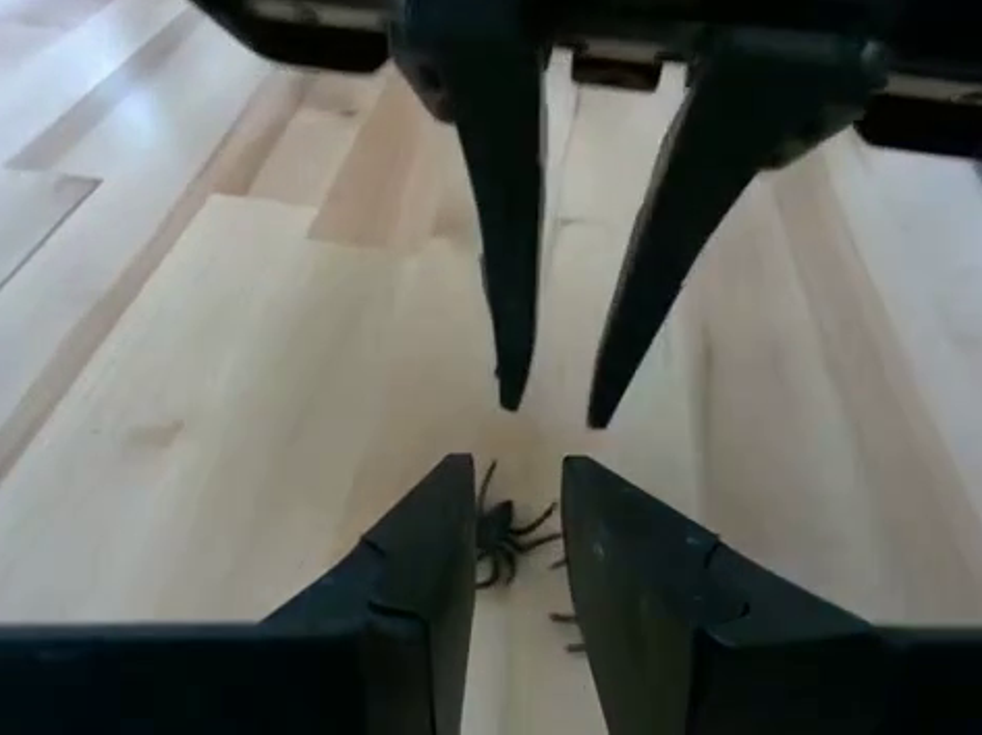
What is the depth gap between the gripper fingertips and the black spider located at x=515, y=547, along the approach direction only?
1.7 inches ahead.
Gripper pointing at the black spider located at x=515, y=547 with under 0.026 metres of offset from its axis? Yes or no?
no
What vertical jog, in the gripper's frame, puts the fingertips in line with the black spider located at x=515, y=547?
The gripper should go 1.6 inches down.
